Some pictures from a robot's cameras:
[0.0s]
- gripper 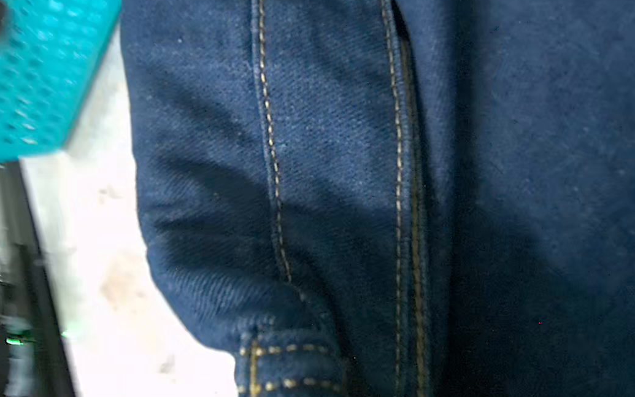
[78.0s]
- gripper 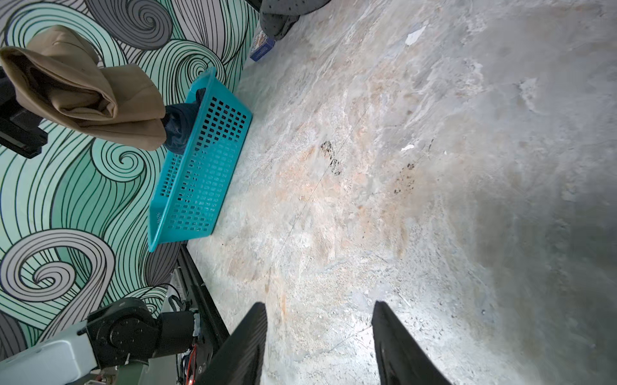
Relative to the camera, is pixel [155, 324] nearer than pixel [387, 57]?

no

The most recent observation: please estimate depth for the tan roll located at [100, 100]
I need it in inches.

around 11.6 inches

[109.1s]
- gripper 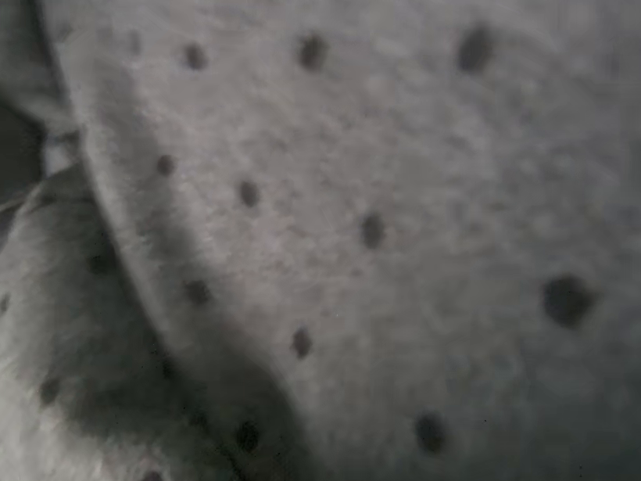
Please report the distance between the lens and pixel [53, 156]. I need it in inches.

around 4.5 inches

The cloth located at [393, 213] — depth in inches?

around 2.6 inches

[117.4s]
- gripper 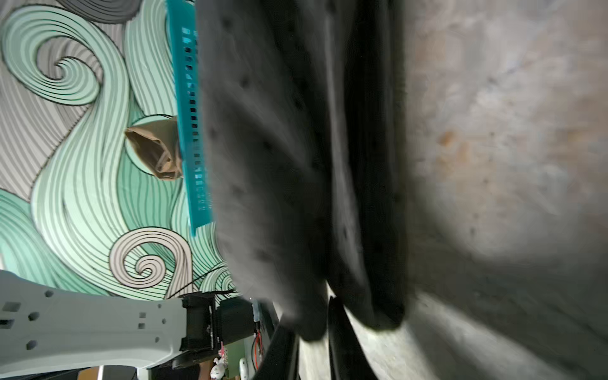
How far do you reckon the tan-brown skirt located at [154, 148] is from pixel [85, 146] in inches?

around 12.1 inches

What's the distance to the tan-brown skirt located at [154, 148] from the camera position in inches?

around 13.2 inches

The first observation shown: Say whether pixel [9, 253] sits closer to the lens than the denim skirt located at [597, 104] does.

no

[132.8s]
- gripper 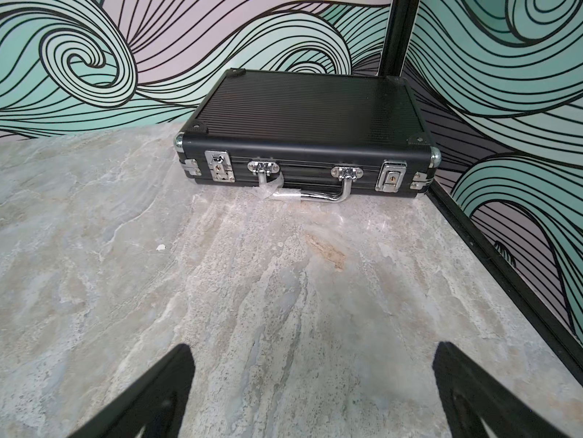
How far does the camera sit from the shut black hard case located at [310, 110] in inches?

around 12.7 inches

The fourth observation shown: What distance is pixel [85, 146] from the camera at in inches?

around 19.1 inches

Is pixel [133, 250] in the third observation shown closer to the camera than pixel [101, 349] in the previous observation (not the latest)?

yes

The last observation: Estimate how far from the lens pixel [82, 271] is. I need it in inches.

around 9.5 inches

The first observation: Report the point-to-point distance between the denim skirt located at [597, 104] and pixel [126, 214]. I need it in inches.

around 10.2 inches

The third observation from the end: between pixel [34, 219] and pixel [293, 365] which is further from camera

pixel [34, 219]

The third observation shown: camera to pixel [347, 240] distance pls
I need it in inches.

around 2.8 inches

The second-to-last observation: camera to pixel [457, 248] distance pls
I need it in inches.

around 2.6 inches

